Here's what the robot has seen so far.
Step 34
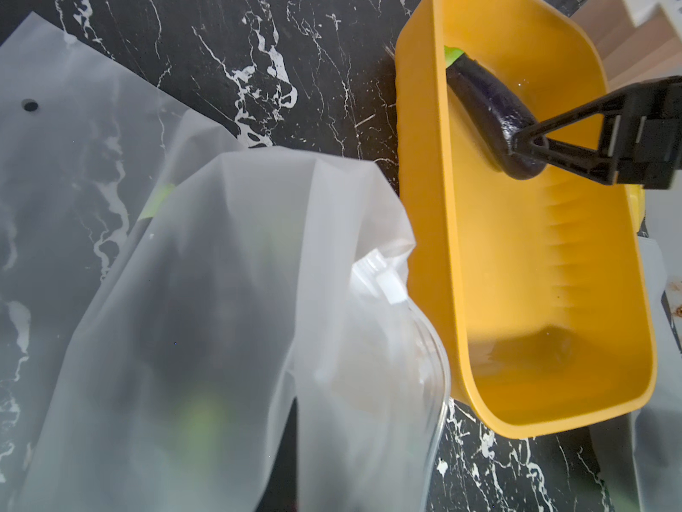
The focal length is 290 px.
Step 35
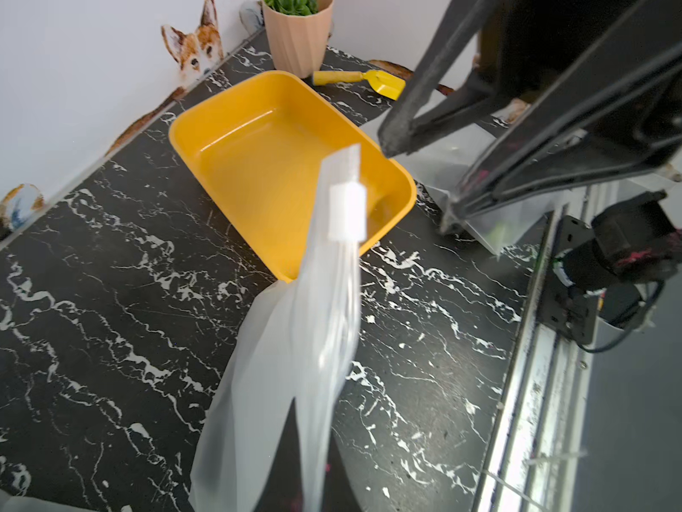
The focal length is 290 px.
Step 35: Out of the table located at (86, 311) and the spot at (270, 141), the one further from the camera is the spot at (270, 141).
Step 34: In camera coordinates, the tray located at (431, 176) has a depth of 21 cm.
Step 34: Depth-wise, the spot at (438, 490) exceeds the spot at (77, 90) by 9 cm.
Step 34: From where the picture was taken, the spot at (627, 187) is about 31 cm away.
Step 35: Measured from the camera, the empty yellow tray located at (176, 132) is 41 cm away.
